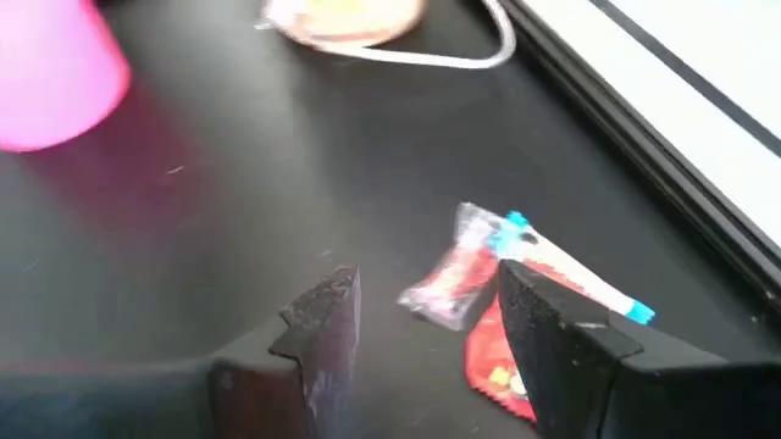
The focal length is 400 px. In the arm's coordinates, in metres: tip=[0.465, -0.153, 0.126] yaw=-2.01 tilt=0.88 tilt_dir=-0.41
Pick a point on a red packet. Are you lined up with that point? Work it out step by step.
Red packet: pixel (492, 371)
Going straight down, the gripper lands at: (414, 364)
Gap right in the picture ≈ 0.040 m
Gap up in the picture ≈ -0.005 m
Picture right, in the arm's axes = (cos(yaw), sin(yaw)) = (cos(-2.01), sin(-2.01)) = (-0.425, -0.905)
Picture up, in the arm's axes = (-sin(yaw), cos(yaw)) = (0.905, -0.425)
Move = gap right × picture right + gap up × picture up = 0.040 × (-0.425, -0.905) + (-0.005) × (0.905, -0.425) = (-0.022, -0.034) m
Target = tip + move = (0.465, -0.153) + (-0.022, -0.034) = (0.443, -0.187) m
Length of the move = √((-0.022)² + (-0.034)²) = 0.040 m
Lined up (within 0.02 m)? 0.040 ≥ 0.02, so no
